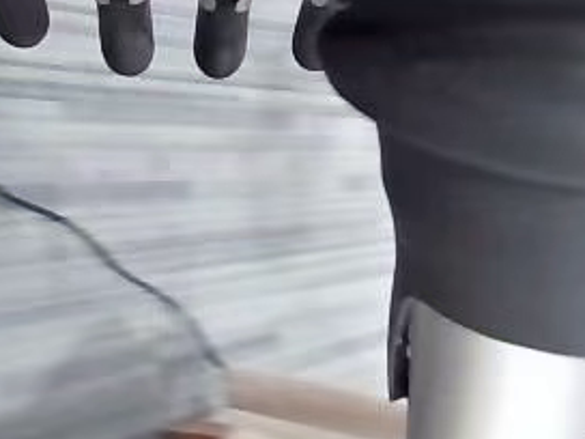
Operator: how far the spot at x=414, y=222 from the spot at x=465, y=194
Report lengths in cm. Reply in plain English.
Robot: The Euclidean distance from the spot at x=414, y=222 to the spot at x=465, y=194 measures 1.0 cm.
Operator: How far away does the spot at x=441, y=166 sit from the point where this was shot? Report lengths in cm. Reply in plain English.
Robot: The estimated depth of the spot at x=441, y=166 from the camera is 6.8 cm.
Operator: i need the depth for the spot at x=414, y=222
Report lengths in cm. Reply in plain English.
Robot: Measured from the camera, the spot at x=414, y=222 is 7.7 cm away.
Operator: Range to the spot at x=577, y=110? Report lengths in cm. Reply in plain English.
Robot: From the lens, the spot at x=577, y=110 is about 5.7 cm away.
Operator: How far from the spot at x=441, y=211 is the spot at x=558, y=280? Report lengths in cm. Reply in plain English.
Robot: A straight line from the spot at x=558, y=280 to the spot at x=441, y=211 would be 1.3 cm long.
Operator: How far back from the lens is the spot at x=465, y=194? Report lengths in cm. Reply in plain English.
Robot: The camera is separated from the spot at x=465, y=194 by 6.8 cm.
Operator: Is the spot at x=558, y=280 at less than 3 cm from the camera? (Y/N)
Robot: N
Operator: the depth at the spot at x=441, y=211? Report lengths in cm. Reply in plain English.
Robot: In this image, the depth of the spot at x=441, y=211 is roughly 7.1 cm.
